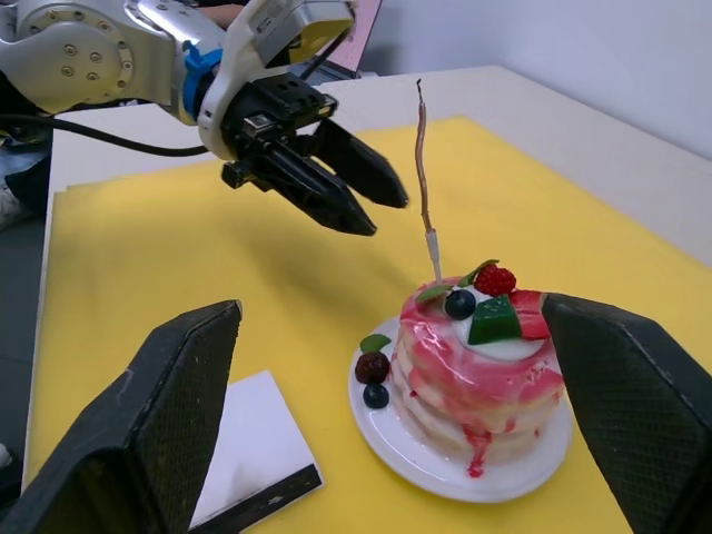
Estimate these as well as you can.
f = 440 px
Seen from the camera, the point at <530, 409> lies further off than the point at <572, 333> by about 10 centimeters.
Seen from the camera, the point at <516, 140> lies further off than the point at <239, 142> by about 34 centimeters.
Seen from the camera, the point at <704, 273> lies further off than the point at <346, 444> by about 14 centimeters.
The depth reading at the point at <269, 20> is 22 centimeters.
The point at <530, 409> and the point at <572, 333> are 12 centimeters apart.
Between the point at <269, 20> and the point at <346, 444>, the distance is 22 centimeters.
